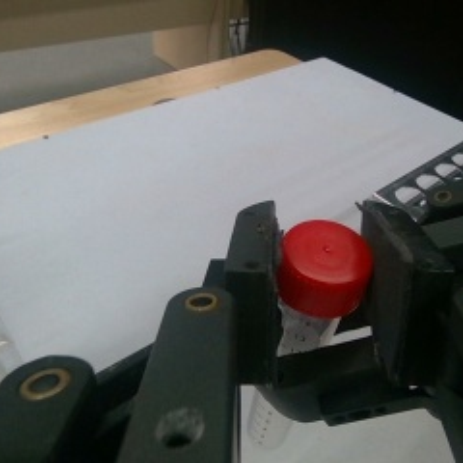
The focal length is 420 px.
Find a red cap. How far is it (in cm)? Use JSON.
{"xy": [325, 269], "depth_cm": 9.5}
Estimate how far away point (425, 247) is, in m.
0.084
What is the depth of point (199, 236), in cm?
31.0
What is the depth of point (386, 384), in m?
0.103
